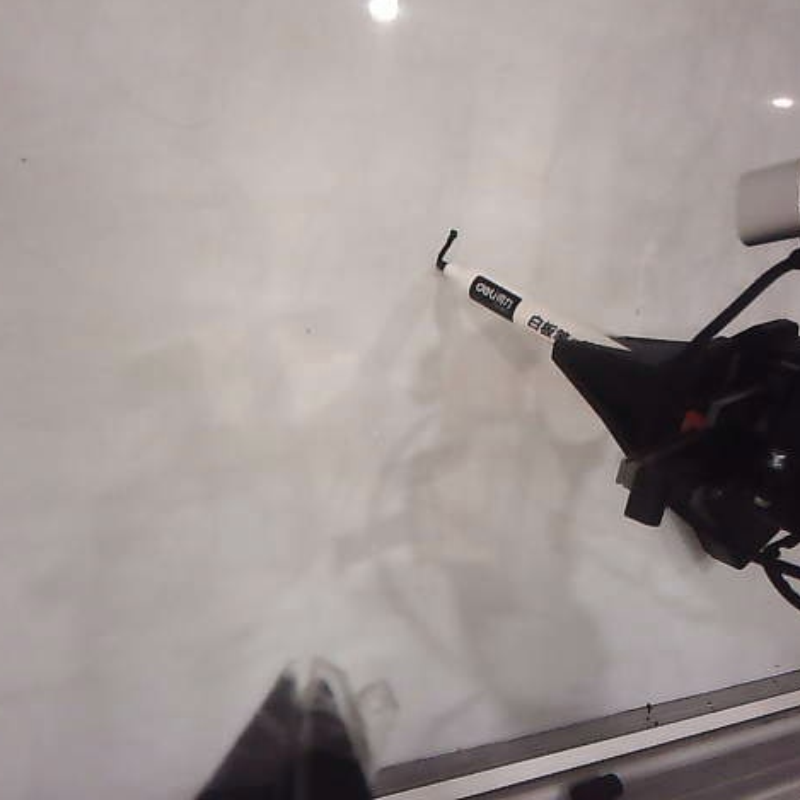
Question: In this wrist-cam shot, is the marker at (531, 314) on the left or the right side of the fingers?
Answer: I'm going with right.

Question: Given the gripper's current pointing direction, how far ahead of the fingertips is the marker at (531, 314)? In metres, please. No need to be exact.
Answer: That'd be 0.28 metres.

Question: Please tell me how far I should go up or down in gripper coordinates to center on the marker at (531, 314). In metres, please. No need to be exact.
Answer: Move the gripper 0.07 metres down.

